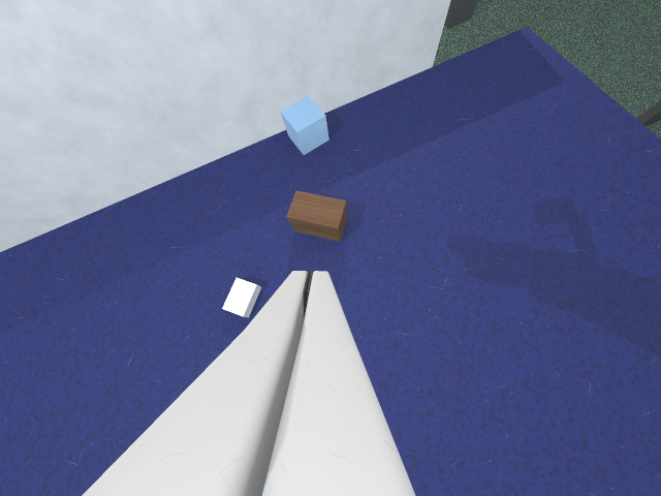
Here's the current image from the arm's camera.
How far off is the block located at (318,215) from whoever took this picture? I need it in mm. Number only. -> 357
whats closer to the camera the spot at pixel (147,337) or the spot at pixel (418,462) -> spot at pixel (418,462)
From this vantage point, how far off is the spot at pixel (460,388)? I need it in mm. Number only. -> 319
The spot at pixel (405,461) or the spot at pixel (36,282), farther from camera? -> spot at pixel (36,282)
Estimate the distance between the camera and the spot at pixel (320,183). I need it in mm. Number only. -> 435
What distance separates the block located at (318,215) from the spot at pixel (36,282)? I need it in mm. Number only. -> 486
Is the camera more than 750 millimeters away from the spot at pixel (544,186)? (Y/N) -> N
